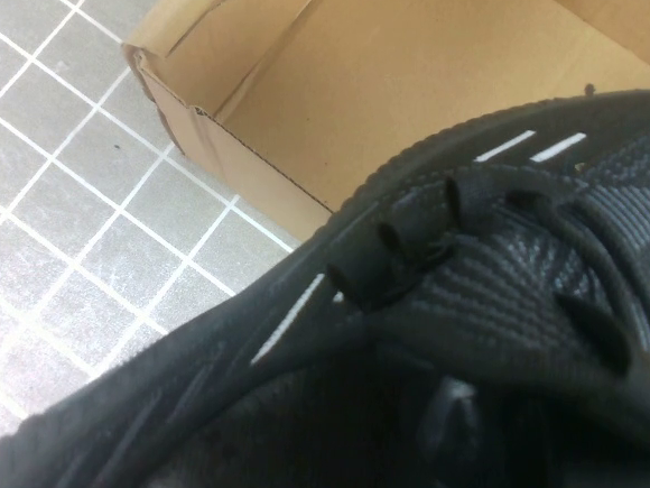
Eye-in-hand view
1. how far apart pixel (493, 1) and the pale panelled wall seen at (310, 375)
This photo doesn't show any pale panelled wall.
2. What's the distance to pixel (195, 190) from the camera position?
38.3cm
3. Find the box. Give the pixel, then the depth in centimetres.
(324, 98), 38.8cm
